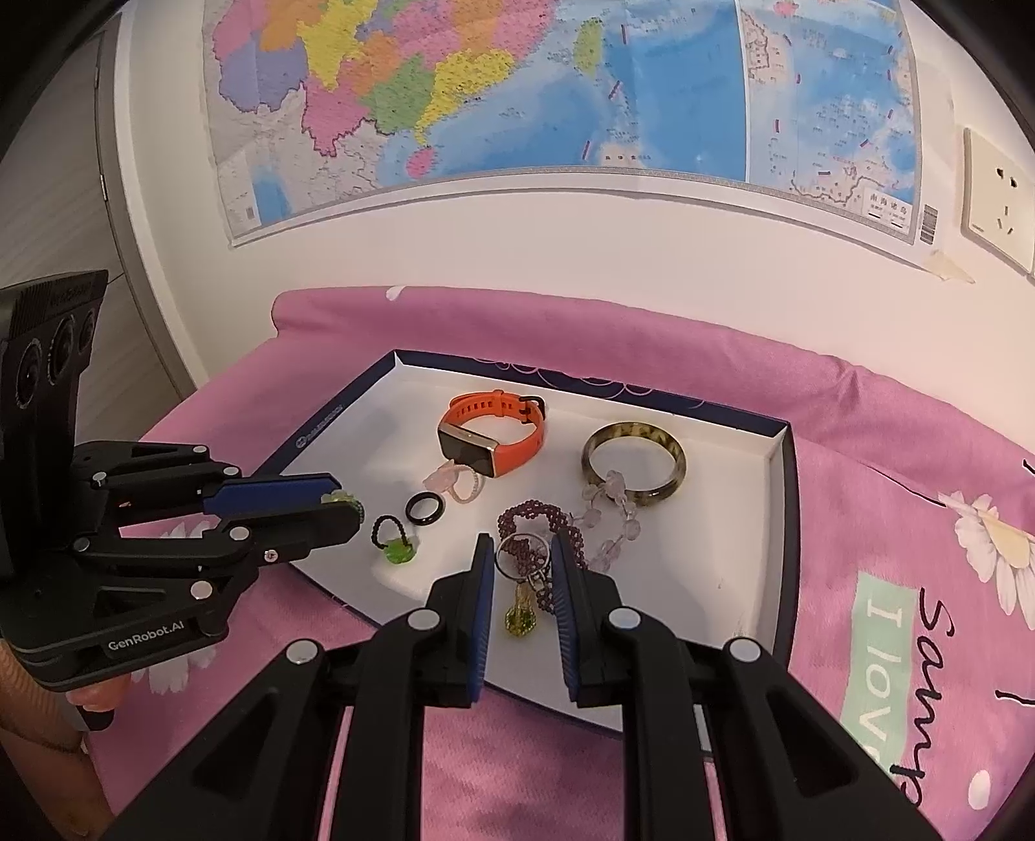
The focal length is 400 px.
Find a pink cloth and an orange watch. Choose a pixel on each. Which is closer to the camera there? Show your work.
Pink cloth: at (508, 769), depth ≈ 11.8 cm
Orange watch: at (483, 453), depth ≈ 22.3 cm
Comparison: 11.8 < 22.3
Answer: pink cloth
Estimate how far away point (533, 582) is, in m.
0.174
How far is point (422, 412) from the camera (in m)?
0.286
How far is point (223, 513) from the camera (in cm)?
12.4
